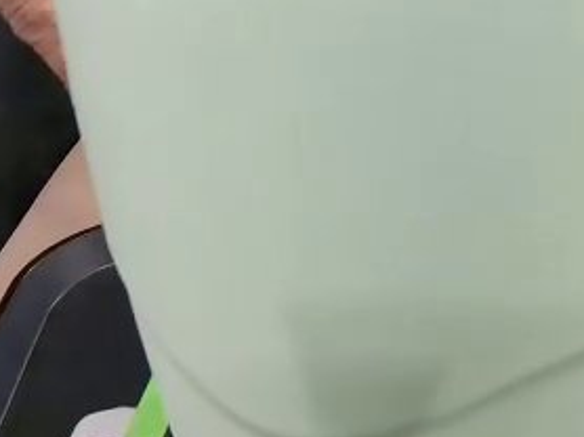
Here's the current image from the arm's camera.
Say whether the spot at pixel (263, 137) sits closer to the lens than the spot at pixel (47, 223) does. Yes.
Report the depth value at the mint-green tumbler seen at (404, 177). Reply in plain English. Looks like 60 mm.
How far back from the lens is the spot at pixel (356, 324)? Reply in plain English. 69 mm, roughly.
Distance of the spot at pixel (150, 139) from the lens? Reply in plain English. 68 mm from the camera.
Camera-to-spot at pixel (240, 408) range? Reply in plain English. Maybe 83 mm.
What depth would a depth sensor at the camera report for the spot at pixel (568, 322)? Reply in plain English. The camera is 70 mm from the spot at pixel (568, 322).
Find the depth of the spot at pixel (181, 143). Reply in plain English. I'd say 65 mm.
